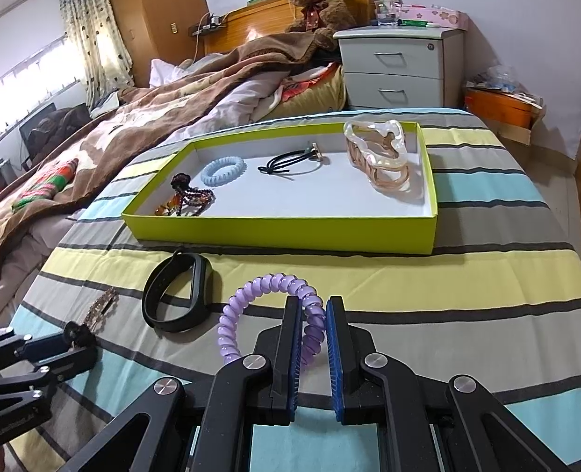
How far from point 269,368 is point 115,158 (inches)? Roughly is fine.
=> 30
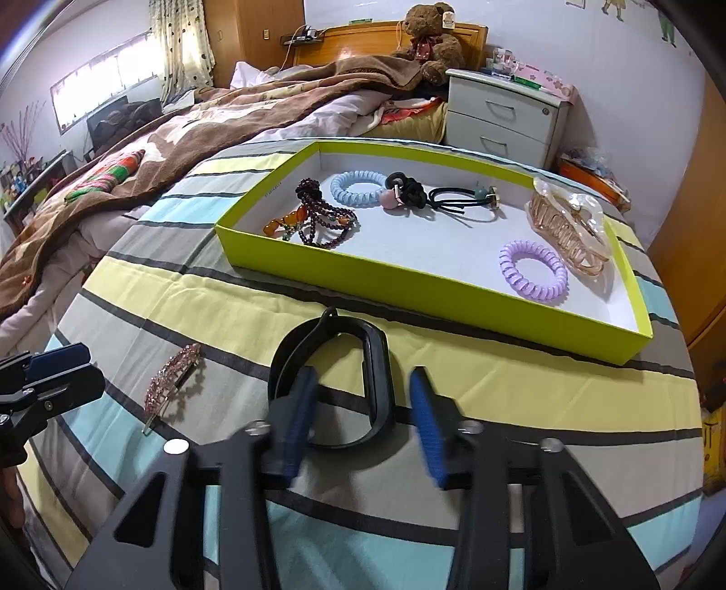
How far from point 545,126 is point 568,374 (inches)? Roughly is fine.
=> 34
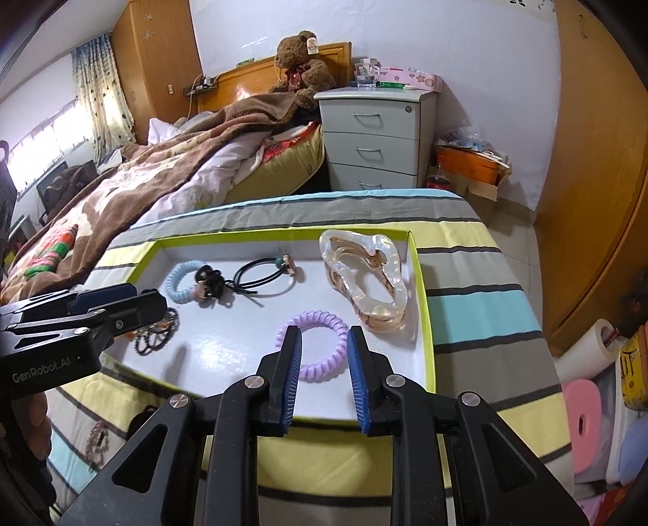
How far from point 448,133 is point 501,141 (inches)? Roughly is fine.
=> 11
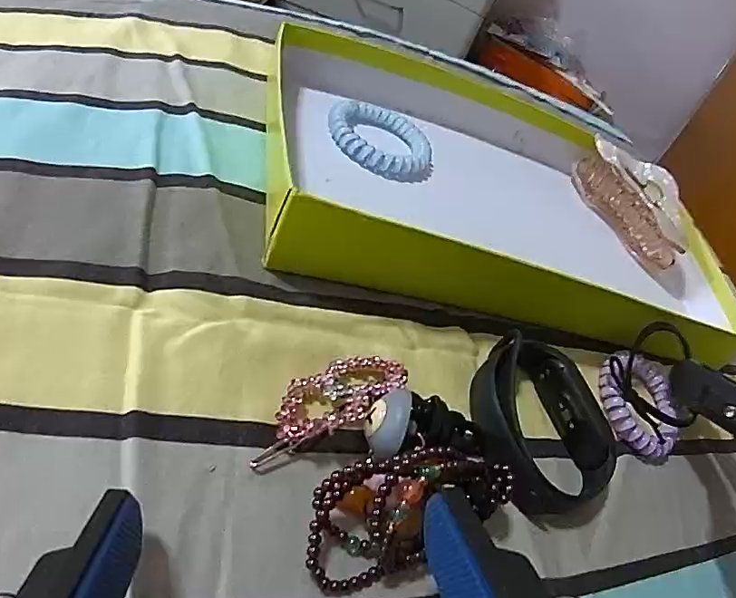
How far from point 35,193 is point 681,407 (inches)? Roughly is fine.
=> 11
